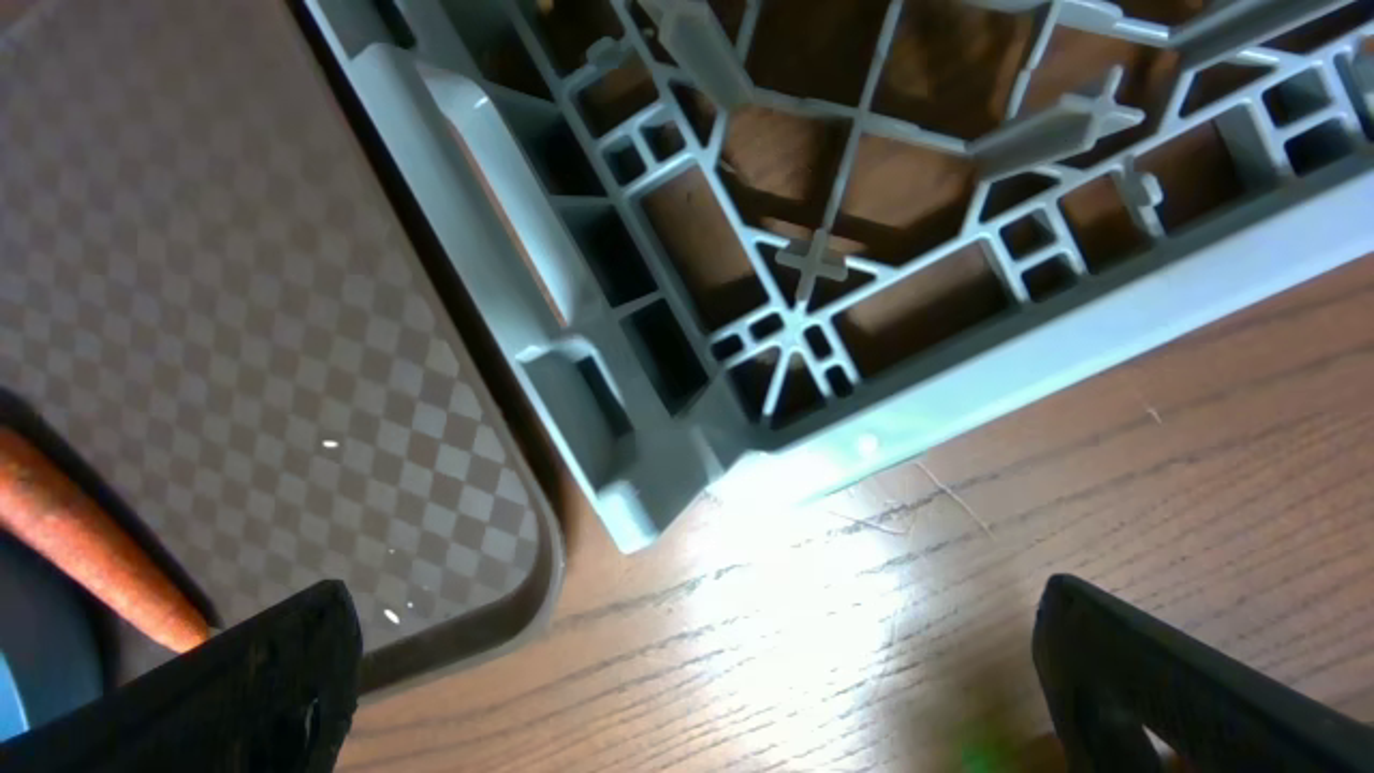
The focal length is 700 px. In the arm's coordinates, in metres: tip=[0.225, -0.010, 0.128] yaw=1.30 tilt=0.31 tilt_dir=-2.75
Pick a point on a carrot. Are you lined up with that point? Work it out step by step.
Carrot: pixel (54, 518)
Going straight down, the gripper lands at: (761, 425)
Error right in the image ≈ -0.281 m
Error up in the image ≈ -0.053 m
Image right, in the arm's axes = (cos(yaw), sin(yaw)) = (cos(1.30), sin(1.30)) = (0.267, 0.964)
Image up, in the arm's axes = (-sin(yaw), cos(yaw)) = (-0.964, 0.267)
Move = error right × image right + error up × image up = -0.281 × (0.267, 0.964) + (-0.053) × (-0.964, 0.267) = (-0.024, -0.285) m
New position = tip + move = (0.225, -0.010) + (-0.024, -0.285) = (0.201, -0.295) m
Distance to move = √((-0.024)² + (-0.285)²) = 0.286 m
Lined up (within 0.02 m)? 0.286 ≥ 0.02, so no
